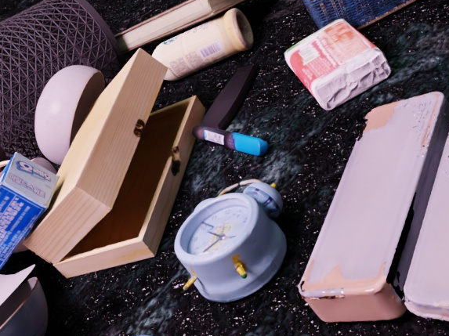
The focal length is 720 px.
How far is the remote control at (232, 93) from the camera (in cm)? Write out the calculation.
Opposite edges: (253, 64), (211, 127)
Real span parallel to the image plane ~ 9.1 cm
Apparent span = sqrt((253 - 211)**2 + (127 - 64)**2) = 76 px
Depth = focal length * real span / apparent span = 720 * 9.1 / 76 = 86.2 cm
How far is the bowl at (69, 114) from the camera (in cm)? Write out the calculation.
Opposite edges: (97, 69), (46, 158)
Real span parallel to the image plane ~ 13.6 cm
Apparent span = sqrt((97 - 46)**2 + (158 - 69)**2) = 103 px
Depth = focal length * real span / apparent span = 720 * 13.6 / 103 = 95.1 cm
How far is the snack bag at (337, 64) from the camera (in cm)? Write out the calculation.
Opposite edges: (304, 85), (374, 44)
Real span parallel to the image plane ~ 8.6 cm
Apparent span = sqrt((374 - 304)**2 + (85 - 44)**2) = 81 px
Depth = focal length * real span / apparent span = 720 * 8.6 / 81 = 76.4 cm
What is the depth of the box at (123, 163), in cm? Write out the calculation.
Opposite edges: (166, 67), (66, 277)
Real span parallel to the image plane ~ 26.4 cm
Apparent span = sqrt((166 - 66)**2 + (277 - 67)**2) = 233 px
Depth = focal length * real span / apparent span = 720 * 26.4 / 233 = 81.6 cm
